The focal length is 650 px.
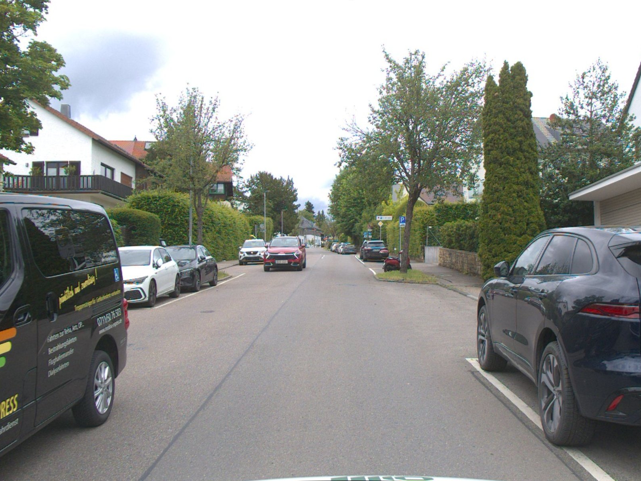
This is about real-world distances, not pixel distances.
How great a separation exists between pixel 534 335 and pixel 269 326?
6.77 metres

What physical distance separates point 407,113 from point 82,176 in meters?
26.9

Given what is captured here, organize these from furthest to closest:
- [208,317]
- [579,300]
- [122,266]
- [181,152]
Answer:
[181,152] > [208,317] > [122,266] > [579,300]

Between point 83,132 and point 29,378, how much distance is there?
42.6 metres

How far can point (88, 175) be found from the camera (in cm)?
4379

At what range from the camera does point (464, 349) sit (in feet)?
30.6

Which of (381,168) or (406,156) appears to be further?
(406,156)

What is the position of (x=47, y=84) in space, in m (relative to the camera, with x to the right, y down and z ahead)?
(-7.47, -4.07, 18.00)

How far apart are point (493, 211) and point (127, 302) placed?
18284mm

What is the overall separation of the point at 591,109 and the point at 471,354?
58.5 ft

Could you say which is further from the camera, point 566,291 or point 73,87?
point 73,87

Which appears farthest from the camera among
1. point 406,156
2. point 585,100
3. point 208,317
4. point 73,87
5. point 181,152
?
point 406,156

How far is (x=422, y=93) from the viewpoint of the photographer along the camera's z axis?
983 inches

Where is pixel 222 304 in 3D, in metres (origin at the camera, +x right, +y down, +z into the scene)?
(-2.41, 1.50, 16.04)

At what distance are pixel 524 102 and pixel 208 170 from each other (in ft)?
40.2

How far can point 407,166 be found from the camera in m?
29.8

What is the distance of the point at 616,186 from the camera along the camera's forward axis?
765 inches

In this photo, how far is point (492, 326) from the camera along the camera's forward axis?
7499 mm

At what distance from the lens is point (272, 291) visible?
1998 centimetres

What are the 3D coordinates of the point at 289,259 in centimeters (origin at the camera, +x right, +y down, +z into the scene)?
(-151, 86, 3150)

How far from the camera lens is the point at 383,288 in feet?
70.6

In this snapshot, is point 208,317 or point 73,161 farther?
point 73,161

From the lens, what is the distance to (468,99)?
26.3 meters
